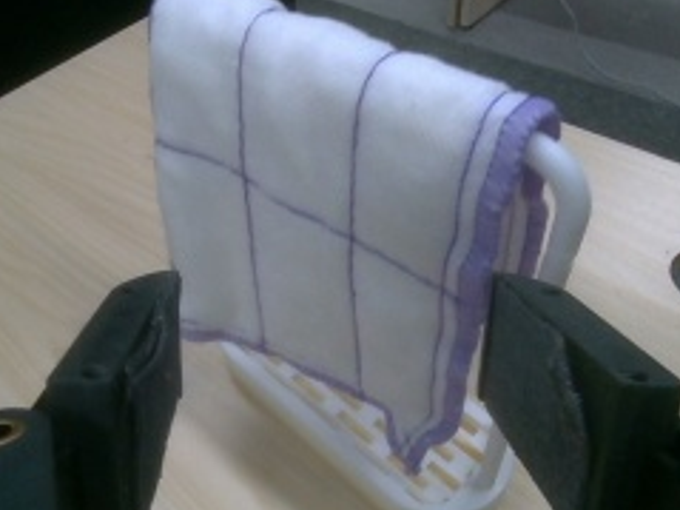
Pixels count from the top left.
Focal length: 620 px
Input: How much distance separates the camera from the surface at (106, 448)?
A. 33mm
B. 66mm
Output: B
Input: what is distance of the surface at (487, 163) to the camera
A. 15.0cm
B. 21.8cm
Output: A
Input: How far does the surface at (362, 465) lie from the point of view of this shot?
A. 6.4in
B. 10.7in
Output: B
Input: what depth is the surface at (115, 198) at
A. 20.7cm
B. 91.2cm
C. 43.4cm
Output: C
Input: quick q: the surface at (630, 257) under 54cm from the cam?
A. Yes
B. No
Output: A
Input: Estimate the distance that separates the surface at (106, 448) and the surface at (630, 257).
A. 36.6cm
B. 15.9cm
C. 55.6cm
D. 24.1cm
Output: A
